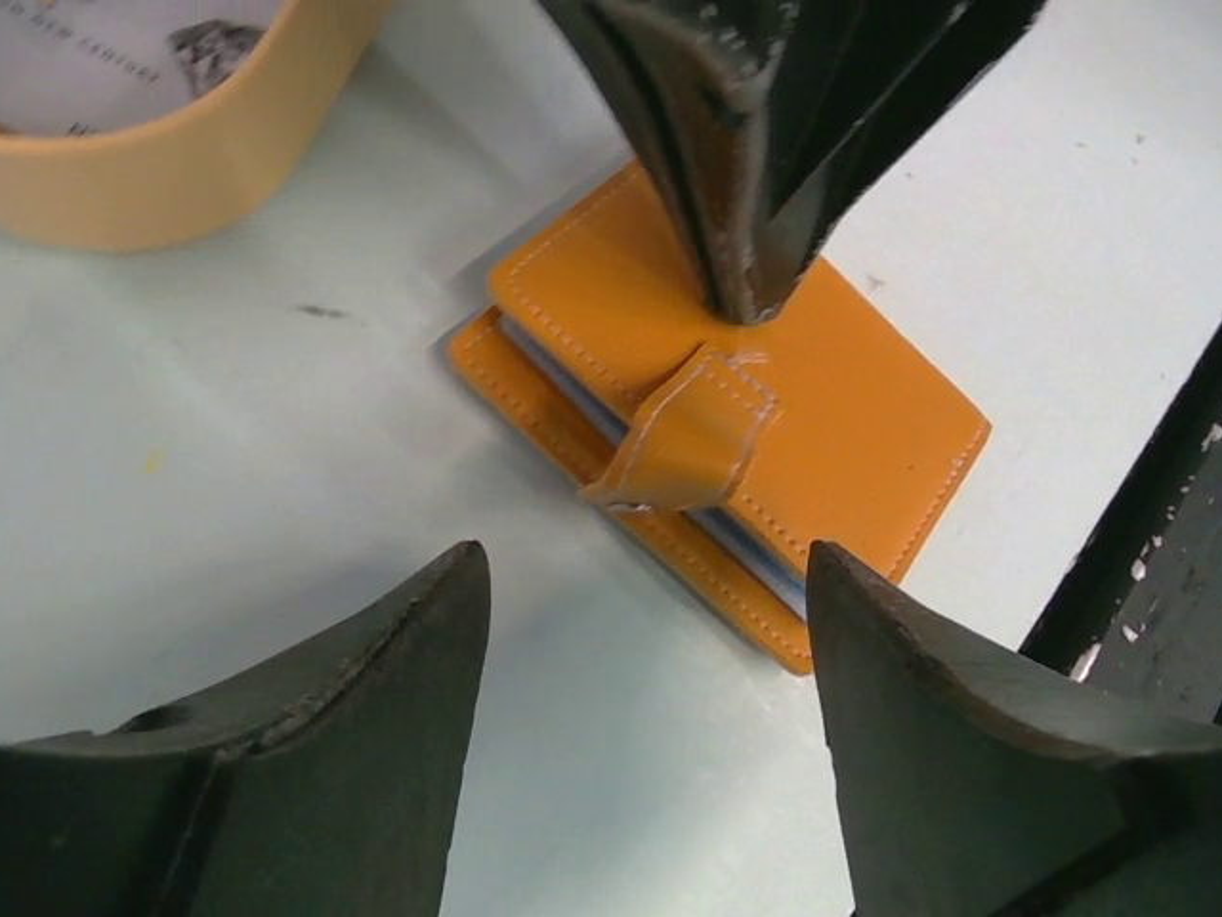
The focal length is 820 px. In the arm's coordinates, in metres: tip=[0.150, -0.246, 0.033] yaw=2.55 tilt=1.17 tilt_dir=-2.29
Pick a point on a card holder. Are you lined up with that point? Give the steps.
Card holder: at (608, 344)
Where the gripper would land if it went straight down: (610, 578)
Gap right in the image ≈ -0.007 m
Gap up in the image ≈ 0.044 m
Image right, in the arm's axes = (cos(yaw), sin(yaw)) = (cos(2.55), sin(2.55)) = (-0.830, 0.558)
Image up, in the arm's axes = (-sin(yaw), cos(yaw)) = (-0.558, -0.830)
Move = gap right · image right + gap up · image up = -0.007 · (-0.830, 0.558) + 0.044 · (-0.558, -0.830) = (-0.019, -0.040) m
Target = tip + move = (0.150, -0.246) + (-0.019, -0.040) = (0.131, -0.286) m
Length of the move = √((-0.019)² + (-0.040)²) = 0.044 m
Lined up (within 0.02 m)? 0.044 ≥ 0.02, so no
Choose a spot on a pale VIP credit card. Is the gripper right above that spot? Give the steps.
Pale VIP credit card: at (63, 67)
Where the gripper would land if it went straight down: (610, 578)
Gap right in the image ≈ -0.111 m
Gap up in the image ≈ 0.089 m
Image right, in the arm's axes = (cos(yaw), sin(yaw)) = (cos(2.55), sin(2.55)) = (-0.830, 0.558)
Image up, in the arm's axes = (-sin(yaw), cos(yaw)) = (-0.558, -0.830)
Move = gap right · image right + gap up · image up = -0.111 · (-0.830, 0.558) + 0.089 · (-0.558, -0.830) = (0.042, -0.136) m
Target = tip + move = (0.150, -0.246) + (0.042, -0.136) = (0.192, -0.382) m
Length of the move = √(0.042² + (-0.136)²) = 0.142 m
Lined up (within 0.02 m)? 0.142 ≥ 0.02, so no
